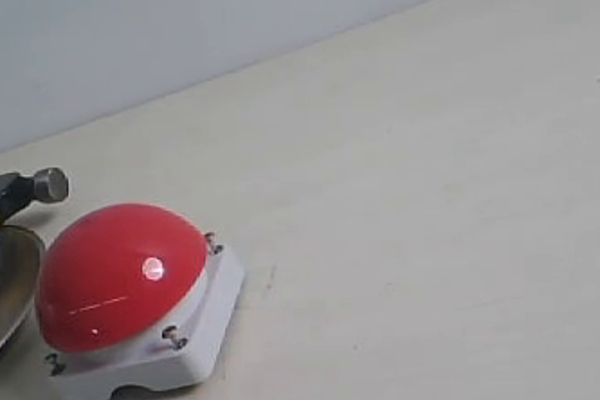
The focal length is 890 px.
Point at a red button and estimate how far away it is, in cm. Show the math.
Pixel: (127, 262)
Endpoints: (38, 311), (198, 231)
Size in the image = √((198 − 38)² + (311 − 231)²) = 179 px
True size ≈ 8.7 cm
Depth = focal length × true size ÷ size in the image = 890 × 8.7 ÷ 179 = 43.3 cm
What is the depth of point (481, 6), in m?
0.612
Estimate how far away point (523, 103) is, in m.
0.493
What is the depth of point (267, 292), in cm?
45.8
